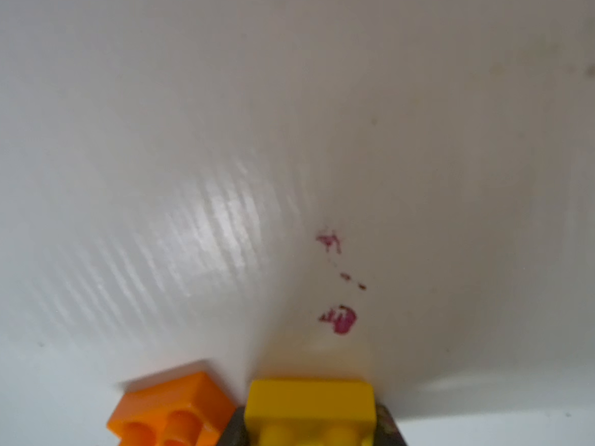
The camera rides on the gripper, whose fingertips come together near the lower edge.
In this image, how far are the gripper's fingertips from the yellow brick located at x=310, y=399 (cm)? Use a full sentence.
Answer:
The yellow brick located at x=310, y=399 is located 1.3 centimeters from the end effector's fingertips.
